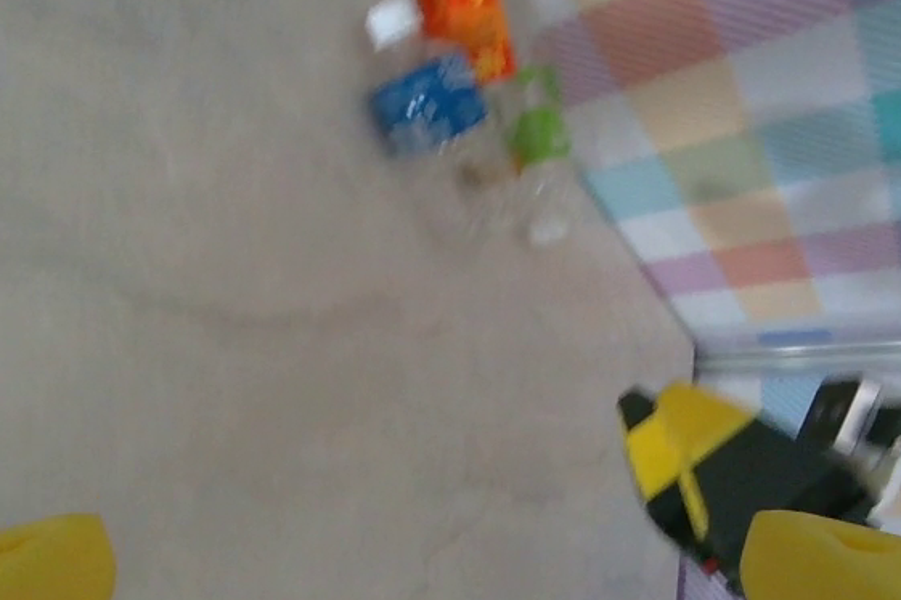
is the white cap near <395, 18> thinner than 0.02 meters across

No.

